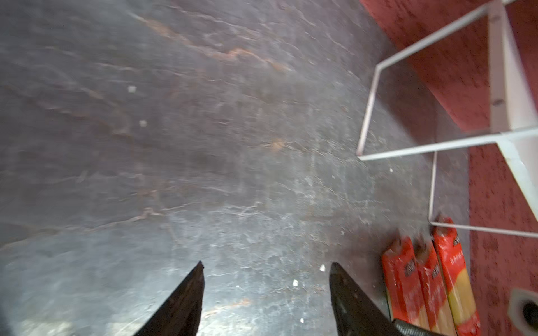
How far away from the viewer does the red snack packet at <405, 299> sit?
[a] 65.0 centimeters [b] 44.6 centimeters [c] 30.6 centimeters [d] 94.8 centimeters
[c] 30.6 centimeters
